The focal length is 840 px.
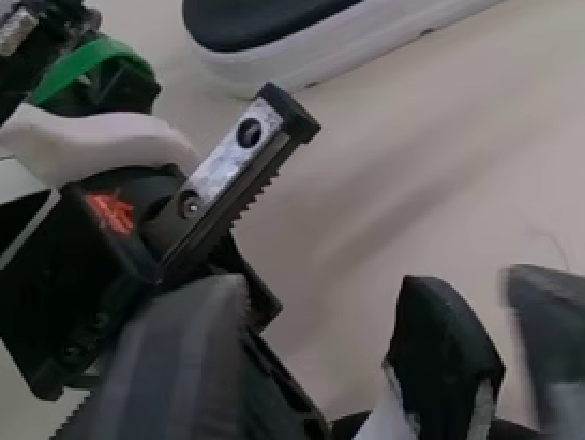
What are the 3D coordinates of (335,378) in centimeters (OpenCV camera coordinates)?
(1.1, 4.2, 22.3)

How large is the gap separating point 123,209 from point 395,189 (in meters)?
0.109

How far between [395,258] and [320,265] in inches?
0.93

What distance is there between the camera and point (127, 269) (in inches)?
6.28

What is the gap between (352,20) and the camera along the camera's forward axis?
287mm

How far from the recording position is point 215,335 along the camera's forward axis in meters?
0.087

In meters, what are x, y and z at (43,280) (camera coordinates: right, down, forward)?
(-0.049, 0.012, 0.167)

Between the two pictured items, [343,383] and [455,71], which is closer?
[343,383]

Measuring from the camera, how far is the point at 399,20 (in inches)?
11.30

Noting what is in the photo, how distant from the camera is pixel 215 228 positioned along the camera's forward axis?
16.8 centimetres

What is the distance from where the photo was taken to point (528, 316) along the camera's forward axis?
9.3 centimetres

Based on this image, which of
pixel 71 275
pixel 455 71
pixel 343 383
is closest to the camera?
pixel 71 275

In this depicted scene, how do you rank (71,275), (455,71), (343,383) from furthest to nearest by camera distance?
1. (455,71)
2. (343,383)
3. (71,275)

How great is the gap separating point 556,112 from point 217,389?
7.80 inches

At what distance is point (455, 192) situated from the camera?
248 mm

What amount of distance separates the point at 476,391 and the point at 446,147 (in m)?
0.177

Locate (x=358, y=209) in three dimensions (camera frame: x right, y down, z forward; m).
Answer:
(0.020, -0.003, 0.259)

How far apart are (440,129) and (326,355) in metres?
0.084

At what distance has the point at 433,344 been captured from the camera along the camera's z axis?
98 mm

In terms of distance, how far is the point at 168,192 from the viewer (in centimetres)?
18.6

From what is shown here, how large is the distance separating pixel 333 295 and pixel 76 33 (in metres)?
0.125
